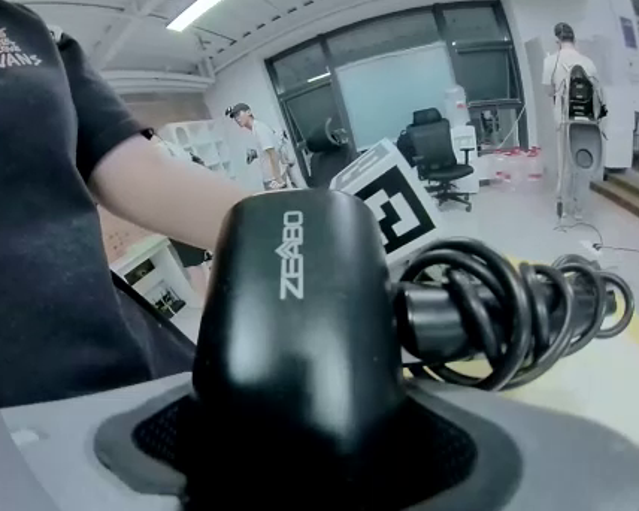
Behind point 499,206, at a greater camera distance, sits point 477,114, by 1.2 feet.
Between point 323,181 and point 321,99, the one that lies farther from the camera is point 321,99.
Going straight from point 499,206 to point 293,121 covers 10.6 feet.
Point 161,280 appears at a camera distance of 7.0 feet.
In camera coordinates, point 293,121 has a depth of 11.5 feet.
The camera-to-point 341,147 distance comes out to 4.1 feet.
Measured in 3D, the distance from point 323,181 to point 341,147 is 1.0 feet.
